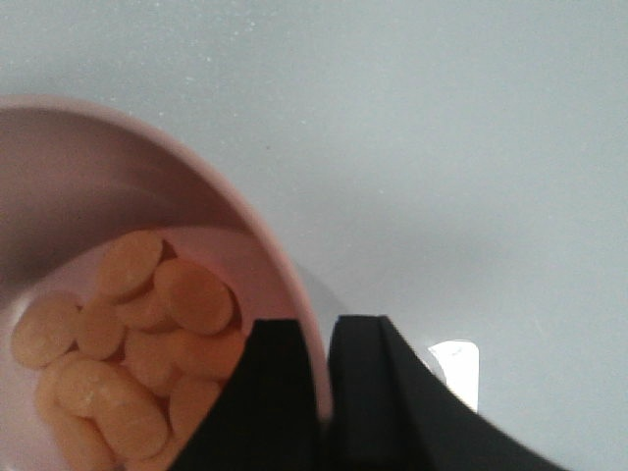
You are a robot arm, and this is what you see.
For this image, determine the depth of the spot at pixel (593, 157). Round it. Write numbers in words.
Seventeen centimetres
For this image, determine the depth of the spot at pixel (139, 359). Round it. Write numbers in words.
Fifteen centimetres
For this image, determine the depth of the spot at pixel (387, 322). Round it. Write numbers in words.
Eleven centimetres
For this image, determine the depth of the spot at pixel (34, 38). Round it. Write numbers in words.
Seventeen centimetres
